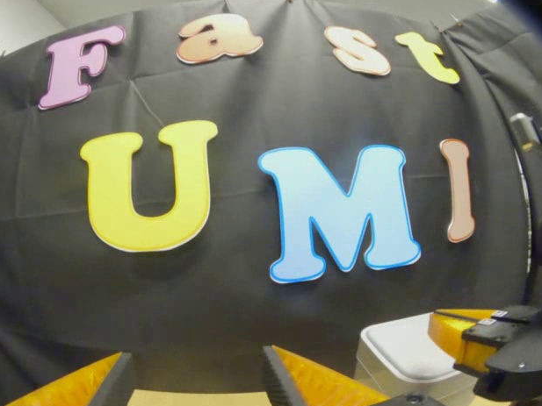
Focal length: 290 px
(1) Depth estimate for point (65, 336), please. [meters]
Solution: Approx. 0.491 m.
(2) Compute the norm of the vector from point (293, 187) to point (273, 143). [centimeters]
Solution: Approx. 11.9 cm.
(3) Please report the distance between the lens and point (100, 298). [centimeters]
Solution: Approx. 52.3 cm.
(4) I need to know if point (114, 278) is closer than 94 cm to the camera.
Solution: Yes.
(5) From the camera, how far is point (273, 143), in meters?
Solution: Approx. 0.611 m.
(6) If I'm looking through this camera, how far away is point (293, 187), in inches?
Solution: Approx. 23.4 in.
